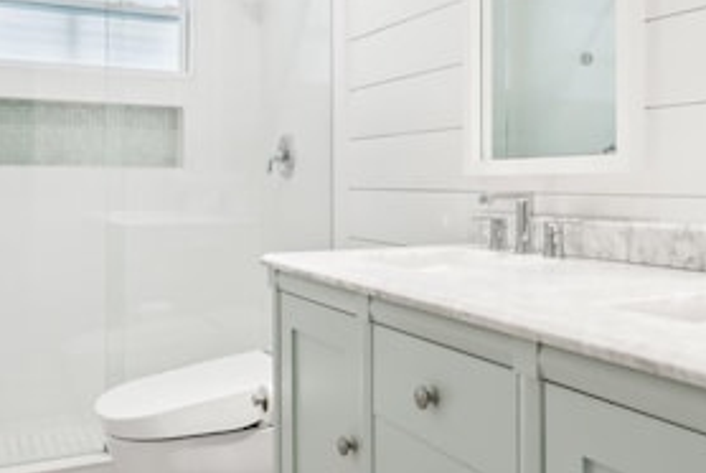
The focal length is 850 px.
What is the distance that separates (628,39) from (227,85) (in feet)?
5.36

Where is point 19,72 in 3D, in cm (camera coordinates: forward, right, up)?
(285, -104, 52)

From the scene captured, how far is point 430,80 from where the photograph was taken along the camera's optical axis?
223cm

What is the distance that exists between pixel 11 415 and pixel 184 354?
55 centimetres

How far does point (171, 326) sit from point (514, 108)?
4.55 feet

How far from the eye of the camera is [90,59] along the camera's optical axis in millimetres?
2832

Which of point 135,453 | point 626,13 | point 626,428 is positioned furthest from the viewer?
point 135,453

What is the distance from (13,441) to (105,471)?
1.07 feet

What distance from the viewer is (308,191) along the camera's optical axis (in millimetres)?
2828

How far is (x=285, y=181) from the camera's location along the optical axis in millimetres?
2859

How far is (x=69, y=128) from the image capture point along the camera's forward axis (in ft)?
9.33

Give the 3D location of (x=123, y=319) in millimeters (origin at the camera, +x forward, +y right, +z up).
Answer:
(2750, -692, -251)

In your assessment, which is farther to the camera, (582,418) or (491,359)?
(491,359)

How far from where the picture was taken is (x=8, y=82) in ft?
9.37

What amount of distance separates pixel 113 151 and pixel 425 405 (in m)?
1.89

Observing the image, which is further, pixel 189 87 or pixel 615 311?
pixel 189 87

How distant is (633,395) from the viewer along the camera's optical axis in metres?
0.81

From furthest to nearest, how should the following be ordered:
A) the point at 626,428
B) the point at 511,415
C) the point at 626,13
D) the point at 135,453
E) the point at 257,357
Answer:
the point at 257,357, the point at 135,453, the point at 626,13, the point at 511,415, the point at 626,428

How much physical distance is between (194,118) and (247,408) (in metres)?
1.09

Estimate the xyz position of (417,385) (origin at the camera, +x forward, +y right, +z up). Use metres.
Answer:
(1.22, 0.10, -0.21)

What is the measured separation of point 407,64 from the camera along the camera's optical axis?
2.34 meters

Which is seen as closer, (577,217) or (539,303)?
(539,303)

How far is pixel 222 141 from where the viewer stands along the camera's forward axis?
9.31ft
